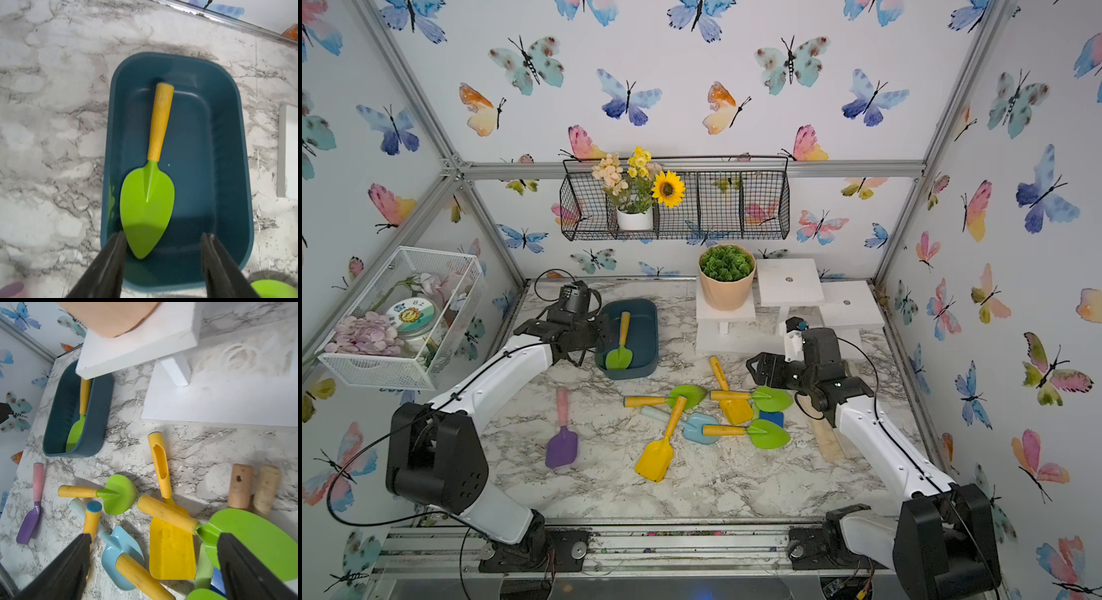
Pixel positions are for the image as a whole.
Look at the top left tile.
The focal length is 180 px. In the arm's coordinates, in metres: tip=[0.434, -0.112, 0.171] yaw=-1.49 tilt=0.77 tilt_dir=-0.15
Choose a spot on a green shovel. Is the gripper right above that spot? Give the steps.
Green shovel: pixel (147, 199)
Going straight down, the gripper lands at: (138, 215)
Error right in the picture ≈ 0.011 m
Error up in the picture ≈ 0.017 m
Picture right, in the arm's axes = (cos(yaw), sin(yaw)) = (cos(-1.49), sin(-1.49)) = (0.081, -0.997)
Picture up, in the arm's axes = (-sin(yaw), cos(yaw)) = (0.997, 0.081)
Move = error right × picture right + error up × picture up = 0.011 × (0.081, -0.997) + 0.017 × (0.997, 0.081) = (0.018, -0.010) m
New position = tip + move = (0.434, -0.112) + (0.018, -0.010) = (0.452, -0.122) m
Length of the move = √(0.018² + (-0.010)²) = 0.021 m
Lined up (within 0.02 m)? 0.021 ≥ 0.02, so no
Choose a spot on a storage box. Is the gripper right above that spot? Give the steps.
Storage box: pixel (209, 158)
Going straight down, the gripper lands at: (138, 215)
Error right in the picture ≈ 0.106 m
Error up in the picture ≈ 0.074 m
Picture right, in the arm's axes = (cos(yaw), sin(yaw)) = (cos(-1.49), sin(-1.49)) = (0.081, -0.997)
Picture up, in the arm's axes = (-sin(yaw), cos(yaw)) = (0.997, 0.081)
Move = error right × picture right + error up × picture up = 0.106 × (0.081, -0.997) + 0.074 × (0.997, 0.081) = (0.082, -0.100) m
New position = tip + move = (0.434, -0.112) + (0.082, -0.100) = (0.516, -0.212) m
Length of the move = √(0.082² + (-0.100)²) = 0.129 m
Lined up (within 0.02 m)? 0.129 ≥ 0.02, so no
